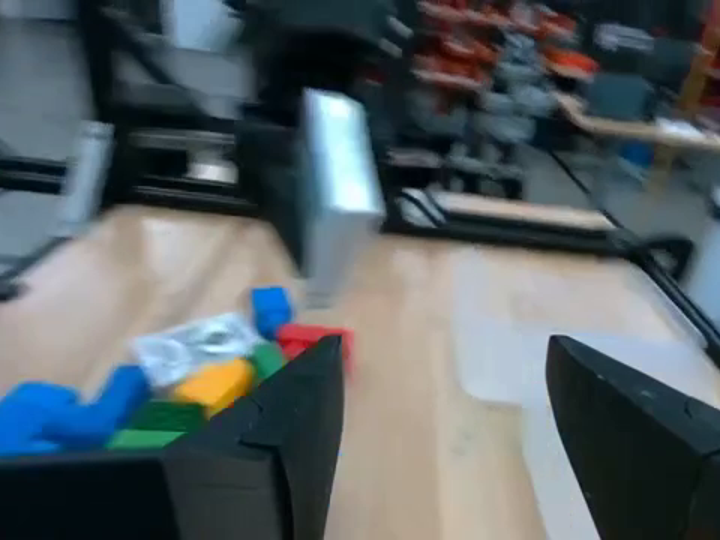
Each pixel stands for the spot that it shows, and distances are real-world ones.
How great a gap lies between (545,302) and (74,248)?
54.5 cm

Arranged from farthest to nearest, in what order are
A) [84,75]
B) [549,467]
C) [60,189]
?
[60,189] > [84,75] > [549,467]

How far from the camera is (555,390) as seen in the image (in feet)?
0.319

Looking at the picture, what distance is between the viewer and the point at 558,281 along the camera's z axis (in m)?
0.599

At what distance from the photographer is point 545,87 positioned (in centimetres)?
202.7

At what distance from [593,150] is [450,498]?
3726 mm

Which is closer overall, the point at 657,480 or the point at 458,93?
the point at 657,480

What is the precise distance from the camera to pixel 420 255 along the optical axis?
0.631 meters

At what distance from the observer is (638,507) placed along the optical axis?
69 millimetres

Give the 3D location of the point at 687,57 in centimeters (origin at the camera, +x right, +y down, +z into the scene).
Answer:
(165.5, -107.5, 229.1)

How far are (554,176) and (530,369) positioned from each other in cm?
338.7

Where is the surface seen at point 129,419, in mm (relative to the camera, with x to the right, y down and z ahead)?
(-155, 101, 342)

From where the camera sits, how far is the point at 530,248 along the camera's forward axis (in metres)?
0.672

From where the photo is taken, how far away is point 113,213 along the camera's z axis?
66.6 centimetres

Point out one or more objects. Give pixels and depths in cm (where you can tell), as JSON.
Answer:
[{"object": "bricks", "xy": [224, 384], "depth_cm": 36.7}, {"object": "held card box", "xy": [335, 180]}]

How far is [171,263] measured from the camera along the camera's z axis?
569mm

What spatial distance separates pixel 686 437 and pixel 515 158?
222.8 cm

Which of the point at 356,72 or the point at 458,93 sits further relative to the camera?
the point at 458,93
